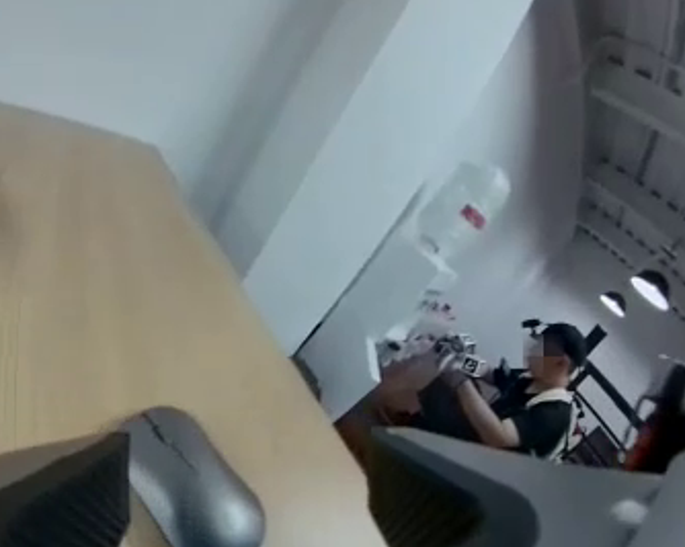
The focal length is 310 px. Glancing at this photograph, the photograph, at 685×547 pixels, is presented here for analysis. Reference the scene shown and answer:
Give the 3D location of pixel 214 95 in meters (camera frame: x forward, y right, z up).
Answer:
(0.743, -0.324, 0.504)

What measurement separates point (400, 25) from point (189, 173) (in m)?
0.712

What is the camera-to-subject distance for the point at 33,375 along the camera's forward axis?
4.92 inches

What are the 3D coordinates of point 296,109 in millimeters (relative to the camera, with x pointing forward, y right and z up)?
(863, -115, 487)

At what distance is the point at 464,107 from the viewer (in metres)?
1.039

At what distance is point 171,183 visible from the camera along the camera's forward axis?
54.5 centimetres

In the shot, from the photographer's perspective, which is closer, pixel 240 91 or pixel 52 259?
pixel 52 259

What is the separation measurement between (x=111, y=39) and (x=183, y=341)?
2.489ft

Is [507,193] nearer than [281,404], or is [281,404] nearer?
[281,404]

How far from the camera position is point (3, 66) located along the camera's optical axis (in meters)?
0.344

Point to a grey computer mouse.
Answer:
(185, 496)

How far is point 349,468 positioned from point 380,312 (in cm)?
114.0

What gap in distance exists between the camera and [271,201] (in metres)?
0.875

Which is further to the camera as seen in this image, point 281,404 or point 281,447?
point 281,404

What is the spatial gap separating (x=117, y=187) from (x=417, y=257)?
1146 mm

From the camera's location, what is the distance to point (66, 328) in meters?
0.169

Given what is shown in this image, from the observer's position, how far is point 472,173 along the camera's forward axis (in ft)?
4.248

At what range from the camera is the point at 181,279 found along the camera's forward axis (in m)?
0.320
